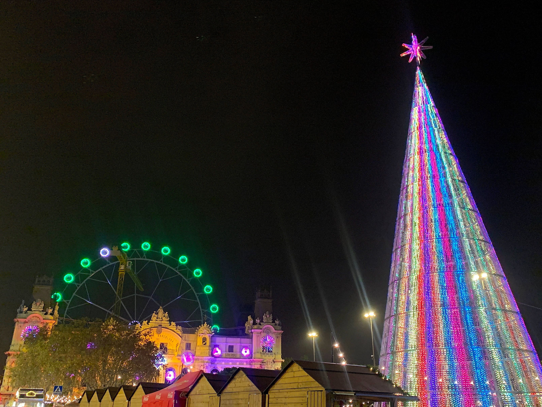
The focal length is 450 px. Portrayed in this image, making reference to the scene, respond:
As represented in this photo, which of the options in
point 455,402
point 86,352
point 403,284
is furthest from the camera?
point 86,352

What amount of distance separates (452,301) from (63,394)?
139 feet

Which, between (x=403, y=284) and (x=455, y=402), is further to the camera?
(x=403, y=284)

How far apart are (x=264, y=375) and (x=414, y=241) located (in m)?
8.65

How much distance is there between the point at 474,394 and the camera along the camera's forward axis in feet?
53.9

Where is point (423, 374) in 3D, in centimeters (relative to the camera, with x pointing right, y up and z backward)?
(593, -664, -1742)

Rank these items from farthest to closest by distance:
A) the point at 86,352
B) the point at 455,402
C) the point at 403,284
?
the point at 86,352 → the point at 403,284 → the point at 455,402

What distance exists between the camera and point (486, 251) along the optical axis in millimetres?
19057

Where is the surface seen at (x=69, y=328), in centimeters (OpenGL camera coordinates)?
(-2206, -1366, -5016)

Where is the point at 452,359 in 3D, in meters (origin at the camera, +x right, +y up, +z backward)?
(6.96, -5.96, -17.13)

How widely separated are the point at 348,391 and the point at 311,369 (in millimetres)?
1625

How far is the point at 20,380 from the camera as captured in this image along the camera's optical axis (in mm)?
51655

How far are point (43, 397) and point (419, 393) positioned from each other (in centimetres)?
4464

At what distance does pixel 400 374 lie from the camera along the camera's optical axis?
1824cm

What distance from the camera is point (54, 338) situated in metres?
49.0

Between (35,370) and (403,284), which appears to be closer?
(403,284)

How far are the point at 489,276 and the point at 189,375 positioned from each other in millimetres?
15683

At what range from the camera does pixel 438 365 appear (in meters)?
17.3

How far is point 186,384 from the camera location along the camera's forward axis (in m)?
22.8

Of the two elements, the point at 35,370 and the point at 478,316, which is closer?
the point at 478,316

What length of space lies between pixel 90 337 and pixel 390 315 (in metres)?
38.3

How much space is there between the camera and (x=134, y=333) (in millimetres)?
52495

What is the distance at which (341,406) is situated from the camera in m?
18.1
